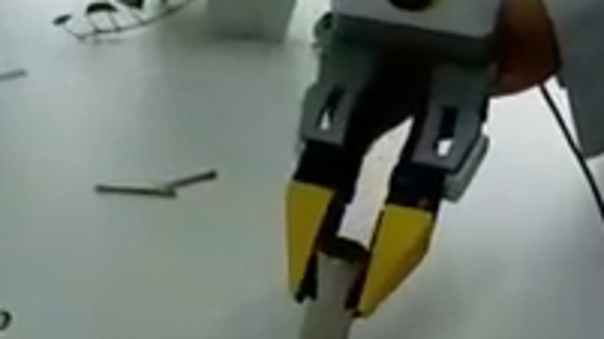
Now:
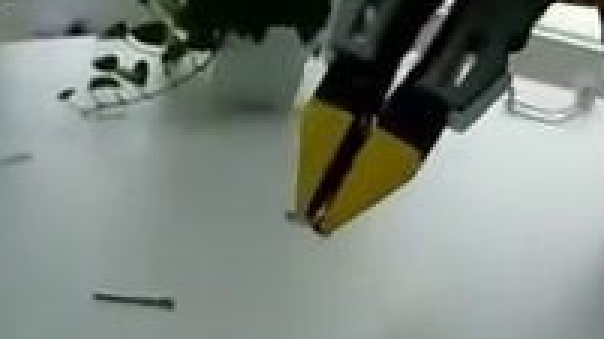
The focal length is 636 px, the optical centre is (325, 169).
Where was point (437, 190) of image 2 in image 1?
hidden
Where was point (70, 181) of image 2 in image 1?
[68, 94]
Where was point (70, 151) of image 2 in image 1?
[66, 69]
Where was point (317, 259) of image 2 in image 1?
hidden
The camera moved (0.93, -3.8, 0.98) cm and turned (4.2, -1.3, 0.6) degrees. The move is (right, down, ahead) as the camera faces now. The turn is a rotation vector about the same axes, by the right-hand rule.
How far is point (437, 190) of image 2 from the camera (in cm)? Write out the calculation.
Match in image 1: hidden, so can't triangulate
Estimated depth ≈ 71.4 cm
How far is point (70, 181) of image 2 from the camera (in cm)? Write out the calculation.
Match in image 1: (68, 94)
Lens distortion: too large to triangulate
Estimated depth ≈ 56.2 cm
